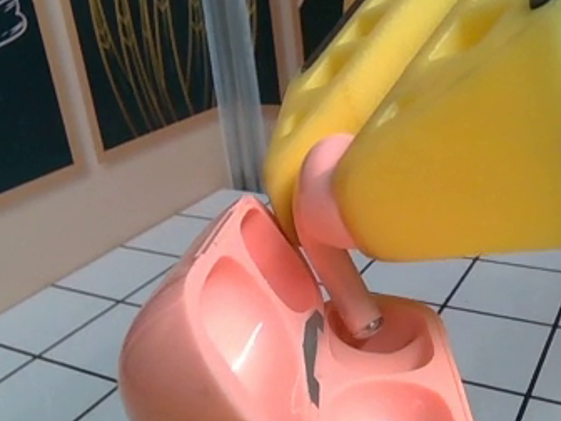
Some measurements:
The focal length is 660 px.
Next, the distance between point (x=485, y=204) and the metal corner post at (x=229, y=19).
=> Best guess: 84.8 centimetres.
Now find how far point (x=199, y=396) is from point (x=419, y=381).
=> The distance is about 3.2 centimetres.
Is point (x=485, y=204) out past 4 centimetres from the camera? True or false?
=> True
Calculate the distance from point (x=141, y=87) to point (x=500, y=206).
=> Around 76.0 centimetres.
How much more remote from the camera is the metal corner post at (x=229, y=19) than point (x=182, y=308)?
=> Approximately 82.5 centimetres.
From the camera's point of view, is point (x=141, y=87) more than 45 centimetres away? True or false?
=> True
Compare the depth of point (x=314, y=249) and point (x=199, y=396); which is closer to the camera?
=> Point (x=199, y=396) is closer.
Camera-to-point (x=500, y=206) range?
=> Somewhere near 8.5 centimetres.
